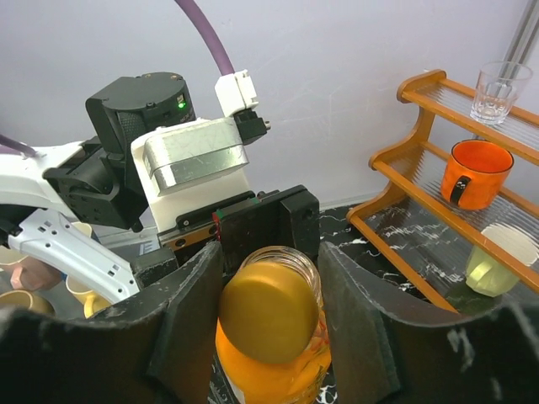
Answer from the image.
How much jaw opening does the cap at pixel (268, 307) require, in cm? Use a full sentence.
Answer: The cap at pixel (268, 307) is approximately 3.8 cm in width.
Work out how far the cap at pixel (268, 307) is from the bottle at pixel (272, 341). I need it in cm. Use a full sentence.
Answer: The actual distance between the cap at pixel (268, 307) and the bottle at pixel (272, 341) is close to 1.5 cm.
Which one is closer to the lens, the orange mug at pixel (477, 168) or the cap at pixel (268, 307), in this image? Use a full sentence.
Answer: Of the two, the orange mug at pixel (477, 168) and the cap at pixel (268, 307), the one nearest the camera is the cap.
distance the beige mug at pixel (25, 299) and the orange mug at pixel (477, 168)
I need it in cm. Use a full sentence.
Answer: In the real scene, the beige mug at pixel (25, 299) and the orange mug at pixel (477, 168) are separated by 79.1 cm, point to point.
